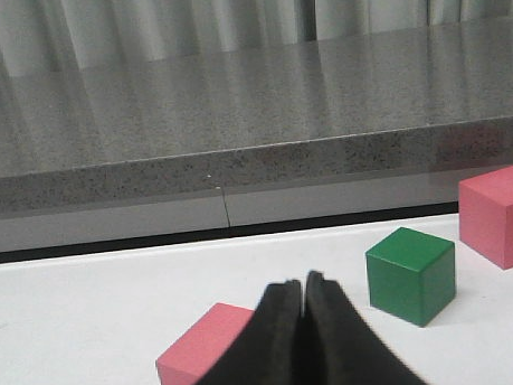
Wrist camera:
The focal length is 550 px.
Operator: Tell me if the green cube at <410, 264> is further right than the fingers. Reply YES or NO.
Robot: YES.
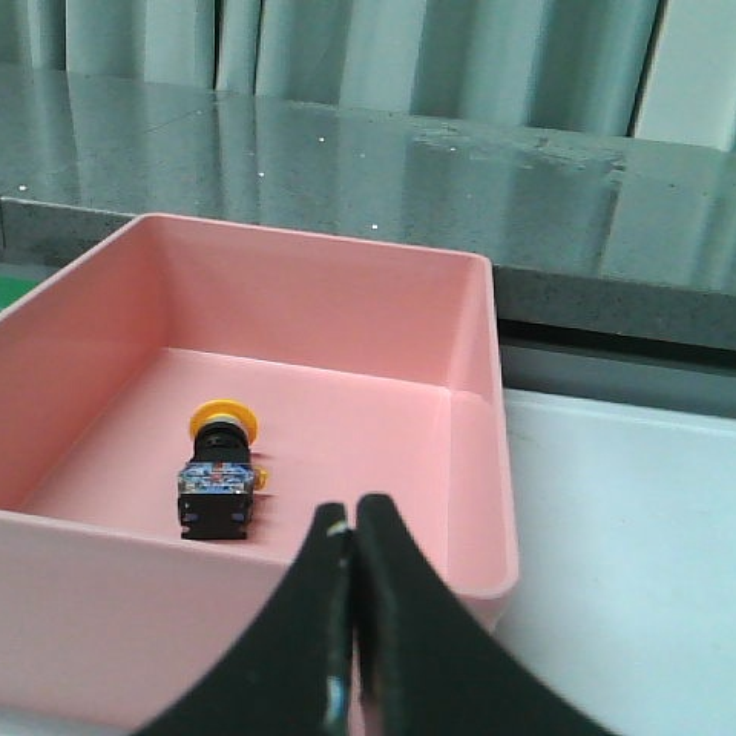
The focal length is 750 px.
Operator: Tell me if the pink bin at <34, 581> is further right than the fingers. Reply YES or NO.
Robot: NO.
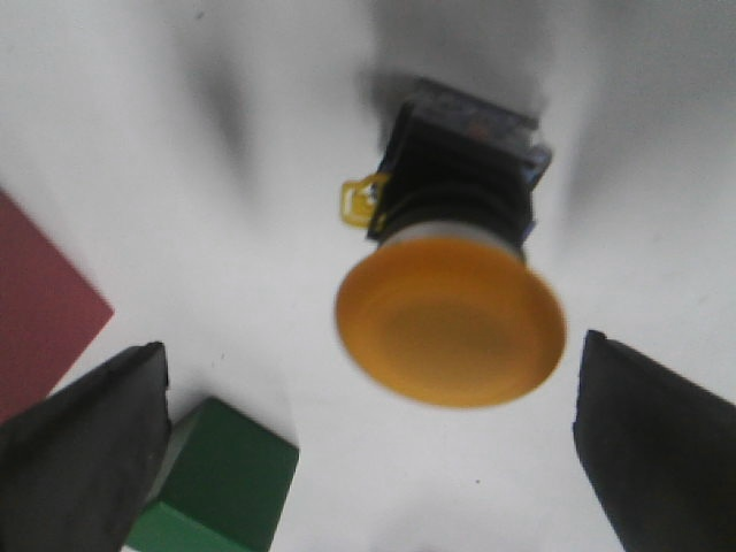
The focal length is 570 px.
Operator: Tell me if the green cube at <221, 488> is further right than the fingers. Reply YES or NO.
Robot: NO.
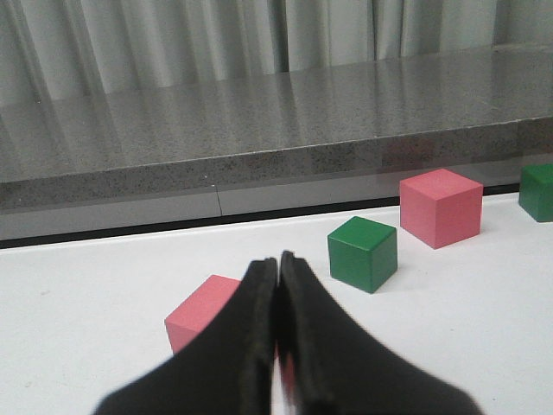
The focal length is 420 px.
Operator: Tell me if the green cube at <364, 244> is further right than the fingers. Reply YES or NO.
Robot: YES.
